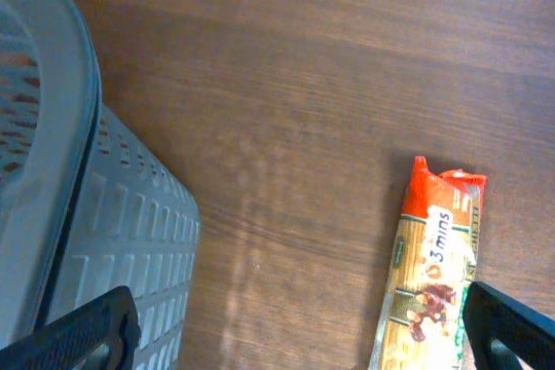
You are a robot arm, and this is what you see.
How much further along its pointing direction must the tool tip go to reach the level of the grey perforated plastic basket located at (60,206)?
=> ~30 millimeters
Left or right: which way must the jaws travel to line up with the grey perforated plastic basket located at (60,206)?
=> left
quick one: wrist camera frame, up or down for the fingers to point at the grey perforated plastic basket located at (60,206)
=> up
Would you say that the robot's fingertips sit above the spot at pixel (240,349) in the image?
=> yes
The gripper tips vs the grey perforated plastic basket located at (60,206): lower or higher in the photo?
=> lower
